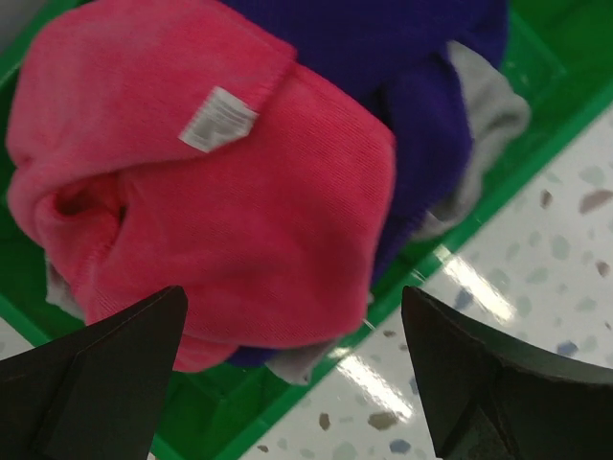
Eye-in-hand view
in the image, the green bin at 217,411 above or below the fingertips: below
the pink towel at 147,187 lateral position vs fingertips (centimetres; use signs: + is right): -6.4
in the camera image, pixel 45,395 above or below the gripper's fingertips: below
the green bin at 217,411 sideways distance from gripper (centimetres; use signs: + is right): -5.9
